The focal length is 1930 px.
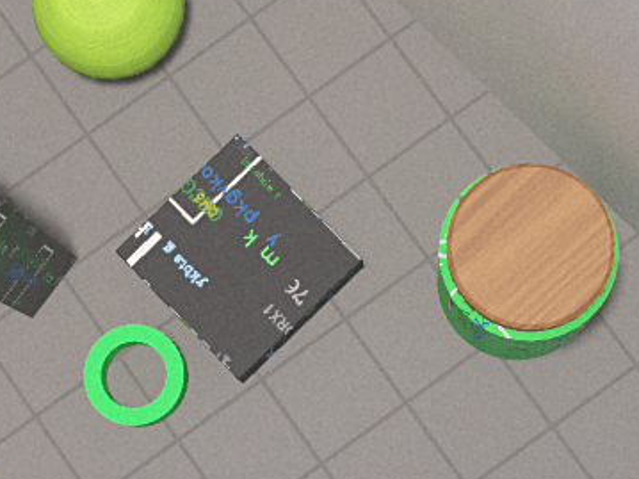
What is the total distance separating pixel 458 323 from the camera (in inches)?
34.57

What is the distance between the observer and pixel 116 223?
0.945 metres

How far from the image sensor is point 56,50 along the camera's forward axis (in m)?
0.911

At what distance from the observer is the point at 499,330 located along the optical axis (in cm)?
81.6

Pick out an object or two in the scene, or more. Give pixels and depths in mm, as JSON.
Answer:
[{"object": "box", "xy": [241, 259], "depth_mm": 913}]

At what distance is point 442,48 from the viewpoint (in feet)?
3.113

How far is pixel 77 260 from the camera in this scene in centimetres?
94.4

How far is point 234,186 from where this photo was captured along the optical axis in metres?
0.918
